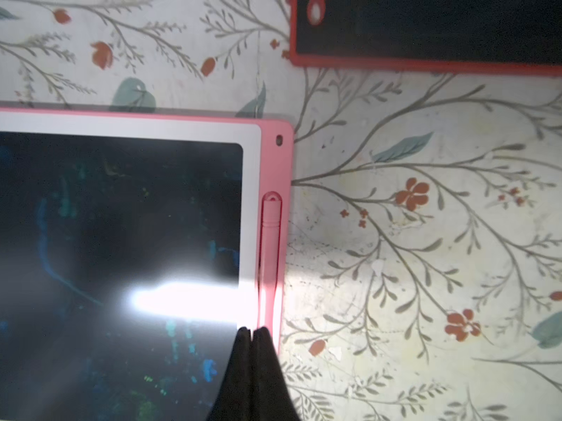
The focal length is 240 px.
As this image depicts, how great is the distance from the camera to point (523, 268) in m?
0.14

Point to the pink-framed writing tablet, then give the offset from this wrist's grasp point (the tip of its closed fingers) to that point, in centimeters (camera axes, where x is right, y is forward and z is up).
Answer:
(275,160), offset (0.7, 2.0, 7.2)

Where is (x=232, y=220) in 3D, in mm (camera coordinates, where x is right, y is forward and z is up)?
(-25, 118, -5)

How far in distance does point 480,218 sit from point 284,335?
0.12 meters

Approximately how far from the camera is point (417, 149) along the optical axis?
0.404ft

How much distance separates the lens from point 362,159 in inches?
4.81

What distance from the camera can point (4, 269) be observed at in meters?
0.12

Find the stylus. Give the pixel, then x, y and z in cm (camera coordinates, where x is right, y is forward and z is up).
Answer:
(271,251), at (-0.6, 12.5, -2.0)

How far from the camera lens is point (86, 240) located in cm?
11.6

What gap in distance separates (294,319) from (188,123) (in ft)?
0.37

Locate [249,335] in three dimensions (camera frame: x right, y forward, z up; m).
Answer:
(-0.012, 0.089, -0.044)

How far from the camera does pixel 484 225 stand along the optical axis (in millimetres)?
132

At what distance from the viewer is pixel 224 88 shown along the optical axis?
0.11 m

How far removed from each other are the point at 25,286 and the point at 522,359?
0.28m

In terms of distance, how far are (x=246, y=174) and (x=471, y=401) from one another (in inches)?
7.00

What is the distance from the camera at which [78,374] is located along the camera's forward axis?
0.13 meters

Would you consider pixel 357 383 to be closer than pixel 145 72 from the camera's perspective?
No

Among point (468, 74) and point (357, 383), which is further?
point (357, 383)
